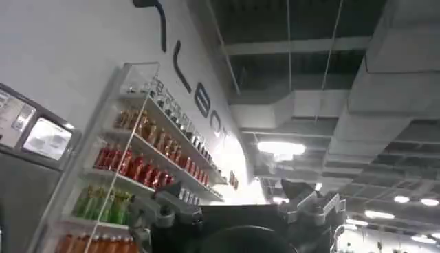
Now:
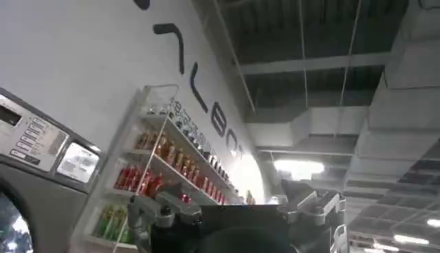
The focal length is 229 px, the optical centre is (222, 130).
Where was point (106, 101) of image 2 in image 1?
[82, 77]
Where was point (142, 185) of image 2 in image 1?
[123, 165]
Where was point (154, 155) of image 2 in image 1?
[134, 134]
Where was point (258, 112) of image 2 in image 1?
[243, 93]
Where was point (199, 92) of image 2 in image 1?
[182, 71]
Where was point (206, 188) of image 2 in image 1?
[189, 168]
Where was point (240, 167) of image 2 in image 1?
[224, 148]
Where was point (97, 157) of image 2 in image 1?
[69, 134]
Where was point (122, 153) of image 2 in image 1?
[100, 132]
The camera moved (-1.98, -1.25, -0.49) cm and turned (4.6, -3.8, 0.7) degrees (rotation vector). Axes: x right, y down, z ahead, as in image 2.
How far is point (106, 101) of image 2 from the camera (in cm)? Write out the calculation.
Same point in image 1: (82, 77)
Lens distortion: small
Corrected for the turn = (82, 77) rotated by (-4.6, 3.8, -0.7) degrees = (103, 99)
Shift in x = 103 - 106 = -3 px, too small to triangulate
Depth ≈ 171.1 cm
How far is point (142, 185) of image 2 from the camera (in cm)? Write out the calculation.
Same point in image 1: (123, 165)
Lens distortion: small
Corrected for the turn = (123, 165) rotated by (-4.6, 3.8, -0.7) degrees = (140, 184)
Shift in x = 140 - 142 = -2 px, too small to triangulate
Depth ≈ 175.8 cm
